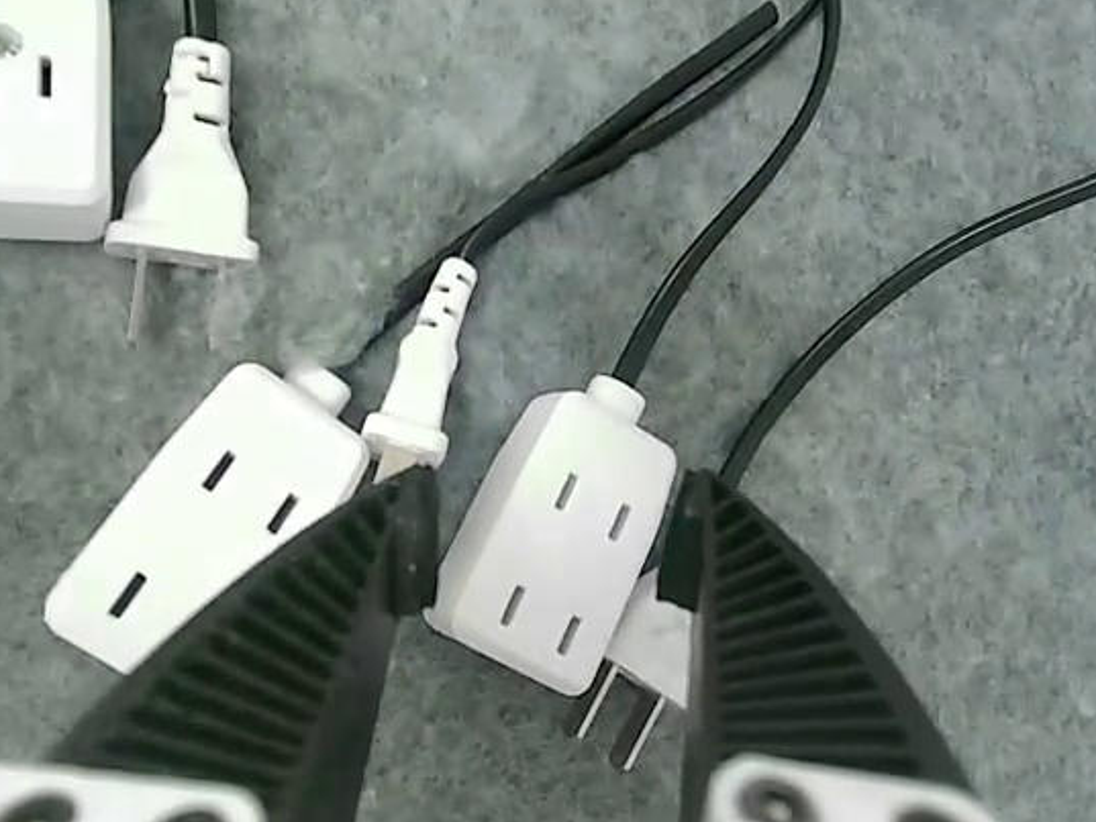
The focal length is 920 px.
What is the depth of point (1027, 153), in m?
0.237
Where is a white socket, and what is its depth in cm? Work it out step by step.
Pixel: (558, 545)
Edges: (496, 661), (632, 389)
Apparent size = sqrt((632 - 496)**2 + (661 - 389)**2) = 304 px
Real size ~ 5.5 cm
Distance = focal length * real size / apparent size = 920 * 5.5 / 304 = 16.6 cm
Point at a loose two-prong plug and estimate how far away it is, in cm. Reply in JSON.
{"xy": [182, 186], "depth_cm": 14.7}
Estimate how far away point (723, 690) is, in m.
0.095
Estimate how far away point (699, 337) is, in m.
0.197
